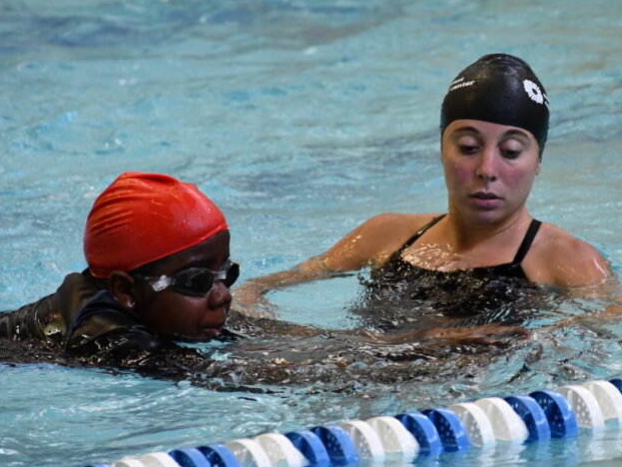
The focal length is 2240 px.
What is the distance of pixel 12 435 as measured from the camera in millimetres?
7259

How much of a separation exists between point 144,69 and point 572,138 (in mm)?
4864

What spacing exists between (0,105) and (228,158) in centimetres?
237

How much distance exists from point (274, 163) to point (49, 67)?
14.0 ft

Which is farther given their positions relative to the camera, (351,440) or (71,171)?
(71,171)

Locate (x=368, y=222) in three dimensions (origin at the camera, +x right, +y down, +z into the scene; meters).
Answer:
(0.26, -0.05, 10.22)

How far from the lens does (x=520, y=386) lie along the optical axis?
7.82m

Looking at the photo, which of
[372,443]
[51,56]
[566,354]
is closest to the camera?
[372,443]

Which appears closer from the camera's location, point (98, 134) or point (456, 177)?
point (456, 177)

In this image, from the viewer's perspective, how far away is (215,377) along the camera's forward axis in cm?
737

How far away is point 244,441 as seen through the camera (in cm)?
681

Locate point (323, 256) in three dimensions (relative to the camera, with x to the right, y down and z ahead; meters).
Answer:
(0.05, 0.10, 10.16)

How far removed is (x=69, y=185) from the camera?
45.8 ft

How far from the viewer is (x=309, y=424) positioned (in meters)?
7.35

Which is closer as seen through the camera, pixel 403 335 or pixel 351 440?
pixel 351 440

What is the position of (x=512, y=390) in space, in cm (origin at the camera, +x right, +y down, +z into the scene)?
(70, 54, 776)

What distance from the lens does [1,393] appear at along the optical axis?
7.85m

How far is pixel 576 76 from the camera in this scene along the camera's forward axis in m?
17.6

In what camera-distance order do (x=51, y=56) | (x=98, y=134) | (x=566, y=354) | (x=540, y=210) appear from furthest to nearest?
(x=51, y=56), (x=98, y=134), (x=540, y=210), (x=566, y=354)

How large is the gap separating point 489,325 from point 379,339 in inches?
18.3

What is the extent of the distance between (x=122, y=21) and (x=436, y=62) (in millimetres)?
4267

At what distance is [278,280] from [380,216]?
2.13 ft

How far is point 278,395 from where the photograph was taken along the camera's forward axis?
7.51 metres
